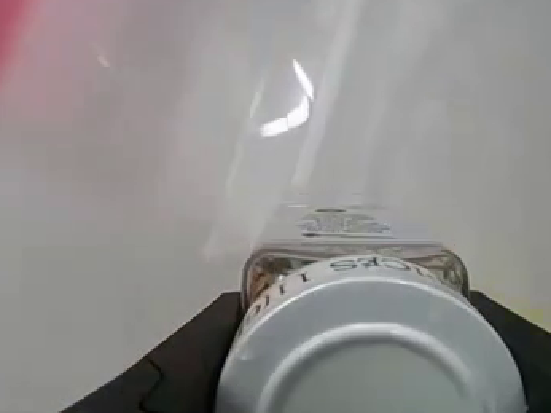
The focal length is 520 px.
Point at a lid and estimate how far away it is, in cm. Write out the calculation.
Location: (370, 396)
Opposite edges: (220, 385), (521, 385)
Span in pixels = 521 - 220 = 301 px
Real span ~ 4.5 cm
Depth = focal length * real span / span in pixels = 520 * 4.5 / 301 = 7.8 cm
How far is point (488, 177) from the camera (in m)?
0.346
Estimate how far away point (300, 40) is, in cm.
33.1
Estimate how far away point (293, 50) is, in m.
0.330
